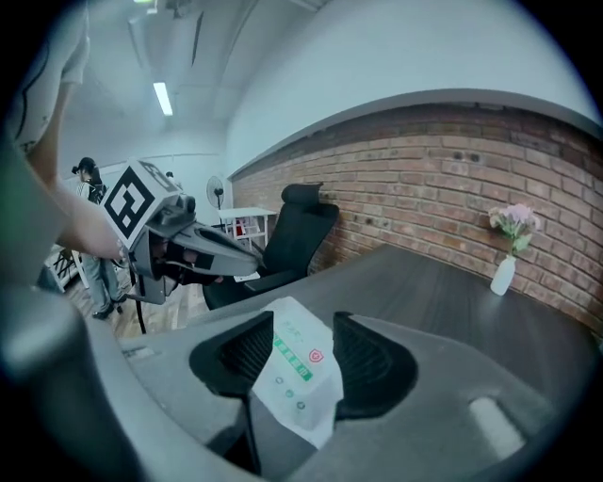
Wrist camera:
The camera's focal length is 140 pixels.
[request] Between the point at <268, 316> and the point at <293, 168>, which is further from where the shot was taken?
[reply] point at <293, 168>
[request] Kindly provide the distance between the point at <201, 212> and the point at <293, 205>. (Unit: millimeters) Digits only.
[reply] 3316
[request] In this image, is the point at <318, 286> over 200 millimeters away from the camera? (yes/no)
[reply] Yes
